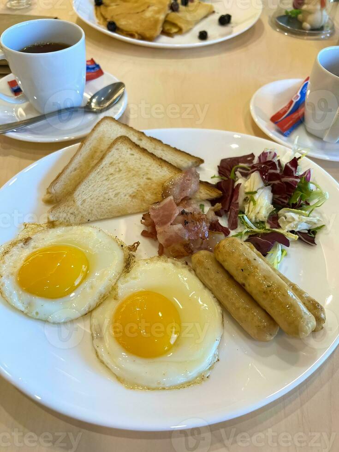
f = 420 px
- To pick up the fried egg @ (x=158, y=326), how wide is it across (cm)? Digits only.
= 9.7
- I'm curious how wide the grilled sausage @ (x=264, y=287) is. Measure in cm. Digits only.
= 2.3
- Please, the length of the grilled sausage @ (x=264, y=287) (cm)? Digits only.
= 9.0
